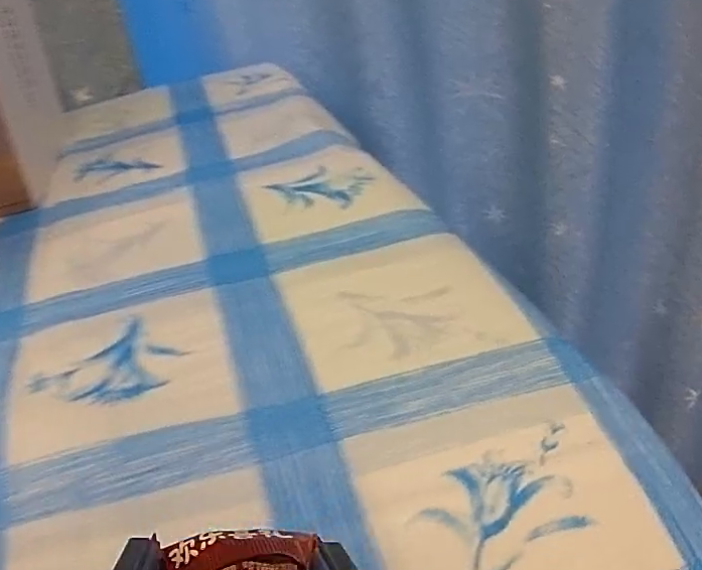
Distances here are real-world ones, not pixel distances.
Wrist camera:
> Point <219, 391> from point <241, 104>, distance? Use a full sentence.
The actual distance between point <219, 391> and point <241, 104> is close to 31.5 cm.
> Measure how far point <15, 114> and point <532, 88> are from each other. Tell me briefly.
Between point <15, 114> and point <532, 88>, the distance is 41.1 cm.
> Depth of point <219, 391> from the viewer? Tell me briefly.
The camera is separated from point <219, 391> by 27.8 cm.
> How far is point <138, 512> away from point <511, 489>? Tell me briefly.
Between point <138, 512> and point <511, 489>, the distance is 12.2 cm.
